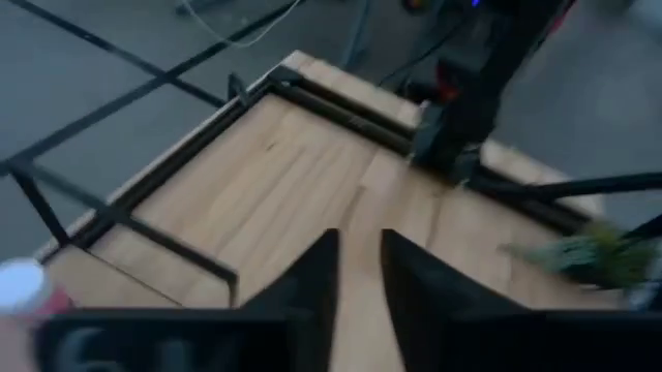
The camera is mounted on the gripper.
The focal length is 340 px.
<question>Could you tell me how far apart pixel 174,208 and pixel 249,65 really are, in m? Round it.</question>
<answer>1.9 m.</answer>
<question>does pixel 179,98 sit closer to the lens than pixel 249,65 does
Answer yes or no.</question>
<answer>Yes.</answer>
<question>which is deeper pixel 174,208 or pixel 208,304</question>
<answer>Pixel 174,208.</answer>
